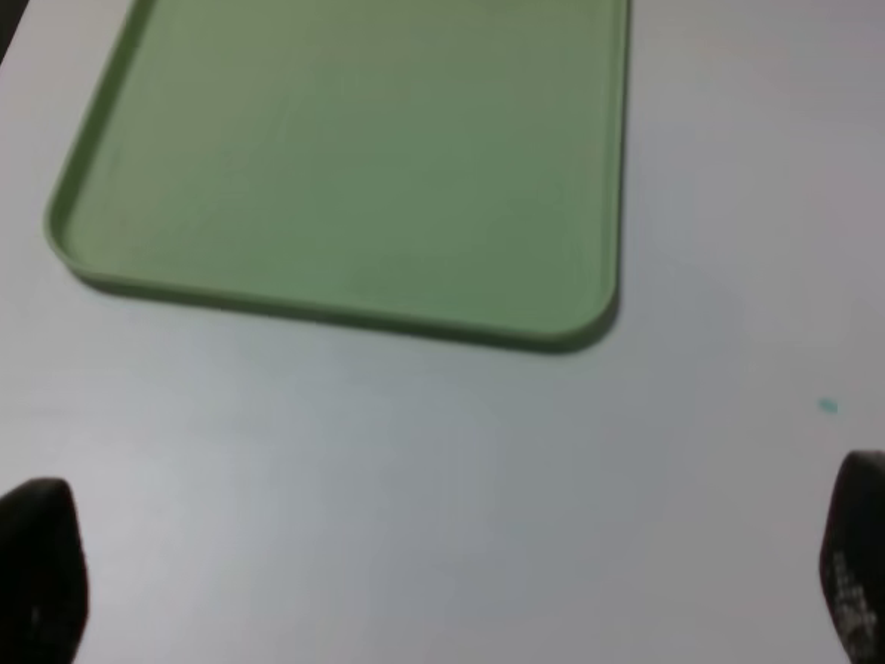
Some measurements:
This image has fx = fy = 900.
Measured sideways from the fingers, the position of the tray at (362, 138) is 30 mm left.
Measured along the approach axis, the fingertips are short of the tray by 354 mm.
